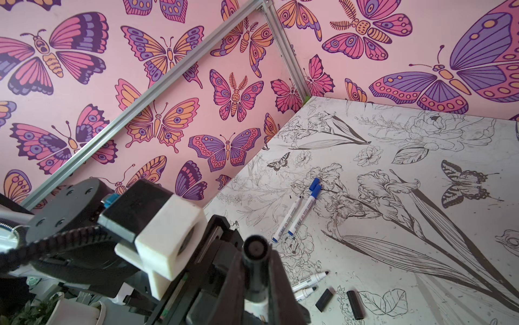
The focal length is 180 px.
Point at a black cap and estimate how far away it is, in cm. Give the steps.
Position in the image: (327, 296)
Endpoints: (318, 308), (330, 291)
Apparent span = sqrt((330 - 318)^2 + (308 - 291)^2) = 21 px
Physical span: about 3.4 cm
Depth = focal length * physical span / apparent span = 180 * 3.4 / 21 = 29.1 cm
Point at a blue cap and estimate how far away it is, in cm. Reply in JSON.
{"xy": [316, 191], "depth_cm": 46.0}
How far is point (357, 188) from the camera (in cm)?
41.7
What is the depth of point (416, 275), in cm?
28.1
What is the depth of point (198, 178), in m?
0.740
